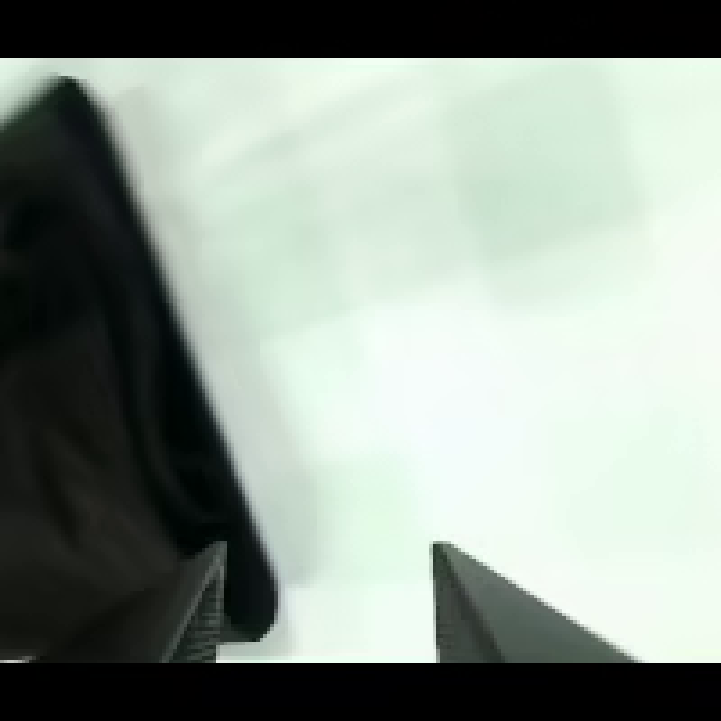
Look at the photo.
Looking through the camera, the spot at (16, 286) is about 30.9 centimetres away.
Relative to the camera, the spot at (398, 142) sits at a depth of 22.6 centimetres.
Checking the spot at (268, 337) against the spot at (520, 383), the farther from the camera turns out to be the spot at (268, 337).
